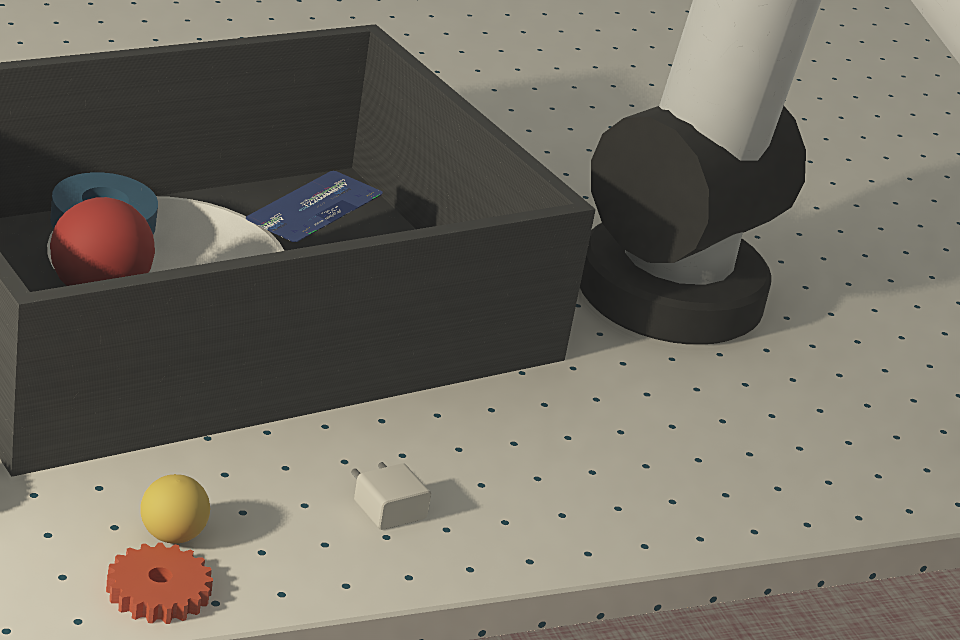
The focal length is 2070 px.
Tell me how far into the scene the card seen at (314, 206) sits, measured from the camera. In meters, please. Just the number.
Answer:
1.46
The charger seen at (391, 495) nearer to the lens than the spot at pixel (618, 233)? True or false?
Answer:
True
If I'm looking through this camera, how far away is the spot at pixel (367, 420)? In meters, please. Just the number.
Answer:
1.33
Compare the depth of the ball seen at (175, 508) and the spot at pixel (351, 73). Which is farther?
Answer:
spot at pixel (351, 73)
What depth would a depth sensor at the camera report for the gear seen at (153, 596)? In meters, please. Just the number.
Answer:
1.13
